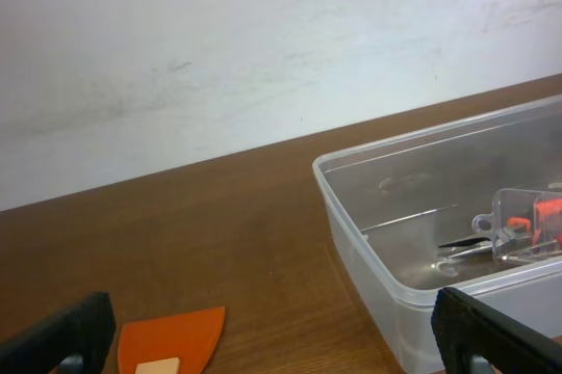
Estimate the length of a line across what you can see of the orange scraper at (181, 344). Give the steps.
Physical size ≈ 8.4 cm
Edges: (118, 356), (218, 338)
Size in pixels = √((218 - 118)² + (356 - 338)²) = 102 px
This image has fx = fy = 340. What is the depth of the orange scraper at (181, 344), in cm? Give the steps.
Distance from the camera = focal length × physical size / size in pixels = 340 × 8.4 / 102 = 28.0 cm
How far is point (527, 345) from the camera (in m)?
0.062
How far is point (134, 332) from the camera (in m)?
0.301
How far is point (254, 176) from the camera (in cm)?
53.4
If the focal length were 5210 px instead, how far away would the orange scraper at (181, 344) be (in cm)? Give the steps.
Distance from the camera = focal length × physical size / size in pixels = 5210 × 8.4 / 102 = 429.1 cm
